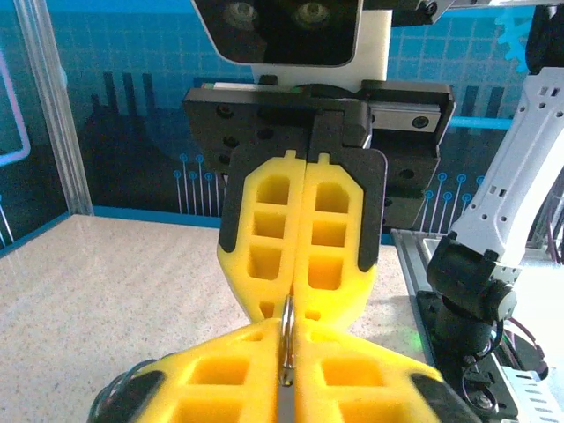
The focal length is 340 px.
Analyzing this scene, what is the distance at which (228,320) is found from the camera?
1.565ft

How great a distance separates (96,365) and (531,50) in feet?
1.939

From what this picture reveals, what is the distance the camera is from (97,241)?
0.664m

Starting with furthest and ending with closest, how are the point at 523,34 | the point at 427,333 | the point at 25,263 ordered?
the point at 25,263, the point at 523,34, the point at 427,333

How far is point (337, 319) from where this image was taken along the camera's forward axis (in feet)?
0.327

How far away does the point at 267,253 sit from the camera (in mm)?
108

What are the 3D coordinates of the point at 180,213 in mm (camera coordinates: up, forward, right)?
(-6, 797, -236)

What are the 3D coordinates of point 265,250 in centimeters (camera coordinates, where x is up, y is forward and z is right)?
(-1.2, 10.7, -0.5)

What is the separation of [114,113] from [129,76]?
0.089 meters

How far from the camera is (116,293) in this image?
0.523 m

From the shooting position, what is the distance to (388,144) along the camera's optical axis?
140 millimetres

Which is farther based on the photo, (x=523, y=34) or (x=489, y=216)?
(x=523, y=34)

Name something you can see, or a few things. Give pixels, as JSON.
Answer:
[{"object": "ring", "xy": [286, 336]}]

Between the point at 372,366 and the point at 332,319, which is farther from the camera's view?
the point at 332,319

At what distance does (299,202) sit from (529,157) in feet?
1.100

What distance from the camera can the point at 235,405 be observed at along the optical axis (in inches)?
2.19

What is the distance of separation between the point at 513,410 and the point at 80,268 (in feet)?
2.088

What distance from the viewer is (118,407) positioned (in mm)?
54
